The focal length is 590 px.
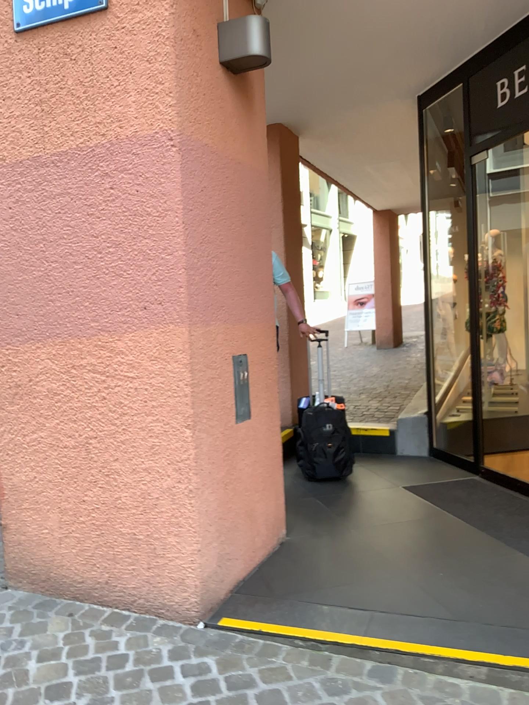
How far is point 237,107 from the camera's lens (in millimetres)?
2732

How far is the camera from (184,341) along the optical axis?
2.27 meters

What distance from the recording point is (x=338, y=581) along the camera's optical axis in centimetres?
255

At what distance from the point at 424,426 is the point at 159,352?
2.99 meters

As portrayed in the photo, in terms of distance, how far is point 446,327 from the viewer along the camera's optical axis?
4457mm

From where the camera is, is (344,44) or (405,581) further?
(344,44)

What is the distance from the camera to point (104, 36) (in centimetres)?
229

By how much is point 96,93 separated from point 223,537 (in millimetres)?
1859

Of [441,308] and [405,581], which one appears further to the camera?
[441,308]

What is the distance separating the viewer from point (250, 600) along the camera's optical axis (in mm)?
2410

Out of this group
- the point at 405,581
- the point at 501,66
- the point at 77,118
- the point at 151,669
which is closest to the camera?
the point at 151,669

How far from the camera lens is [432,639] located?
6.80 ft

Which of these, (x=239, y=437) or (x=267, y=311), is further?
(x=267, y=311)

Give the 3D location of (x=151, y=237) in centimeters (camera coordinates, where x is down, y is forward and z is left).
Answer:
(-44, 227, 44)

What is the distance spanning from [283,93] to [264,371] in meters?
2.68

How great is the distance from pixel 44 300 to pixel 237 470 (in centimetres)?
110

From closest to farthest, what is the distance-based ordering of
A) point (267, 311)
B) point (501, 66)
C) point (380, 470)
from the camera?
point (267, 311) → point (501, 66) → point (380, 470)

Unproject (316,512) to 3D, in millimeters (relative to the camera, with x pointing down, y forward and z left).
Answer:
(947, 3463, -300)

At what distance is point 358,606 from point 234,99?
2.24 metres

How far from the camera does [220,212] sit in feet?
8.30

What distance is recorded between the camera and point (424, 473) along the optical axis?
167 inches

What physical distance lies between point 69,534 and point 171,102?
179 cm

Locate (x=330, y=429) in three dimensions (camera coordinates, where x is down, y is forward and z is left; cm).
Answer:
(55, 412, -45)
